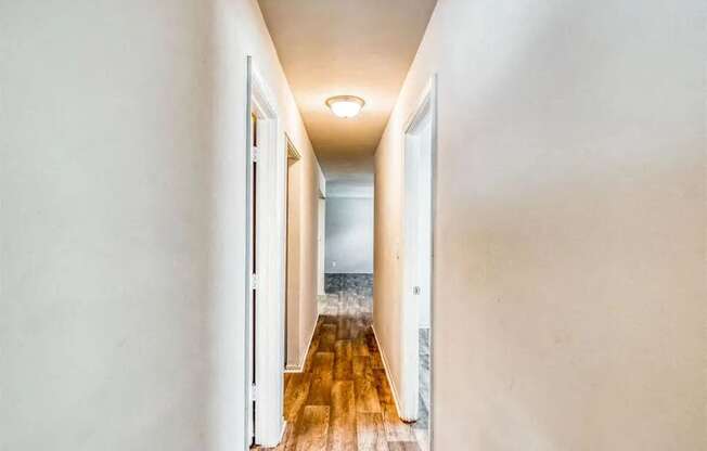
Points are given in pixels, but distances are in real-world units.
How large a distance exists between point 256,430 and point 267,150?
5.71 feet

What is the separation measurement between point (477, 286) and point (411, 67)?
1.71m

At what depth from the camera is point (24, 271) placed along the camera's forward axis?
516mm

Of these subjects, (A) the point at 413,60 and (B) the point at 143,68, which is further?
(A) the point at 413,60

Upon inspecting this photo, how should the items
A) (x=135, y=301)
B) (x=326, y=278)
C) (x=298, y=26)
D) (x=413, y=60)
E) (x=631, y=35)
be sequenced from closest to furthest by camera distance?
(x=631, y=35) → (x=135, y=301) → (x=298, y=26) → (x=413, y=60) → (x=326, y=278)

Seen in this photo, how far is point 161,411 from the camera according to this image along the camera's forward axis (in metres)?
0.89

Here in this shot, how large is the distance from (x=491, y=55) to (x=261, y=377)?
211cm

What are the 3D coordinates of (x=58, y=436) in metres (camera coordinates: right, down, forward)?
(-0.44, 0.31, 0.57)

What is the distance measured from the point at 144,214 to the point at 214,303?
52cm

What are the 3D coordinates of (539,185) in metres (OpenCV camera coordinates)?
(0.42, -0.09, 0.87)

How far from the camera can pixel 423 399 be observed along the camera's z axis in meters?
3.12

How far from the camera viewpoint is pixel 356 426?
2.65 m

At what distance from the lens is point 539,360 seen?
0.87 meters

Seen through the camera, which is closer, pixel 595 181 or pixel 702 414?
pixel 702 414

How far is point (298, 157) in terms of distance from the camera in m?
3.64

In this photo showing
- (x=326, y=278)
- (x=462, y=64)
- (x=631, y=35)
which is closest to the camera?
(x=631, y=35)

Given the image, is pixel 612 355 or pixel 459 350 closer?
pixel 612 355

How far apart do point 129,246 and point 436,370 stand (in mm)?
1472

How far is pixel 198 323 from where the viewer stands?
112cm

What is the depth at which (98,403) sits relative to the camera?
26.1 inches

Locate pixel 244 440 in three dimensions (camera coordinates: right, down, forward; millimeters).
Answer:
(-457, 902, 1610)

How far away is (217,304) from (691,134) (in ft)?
4.09

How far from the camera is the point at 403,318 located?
110 inches
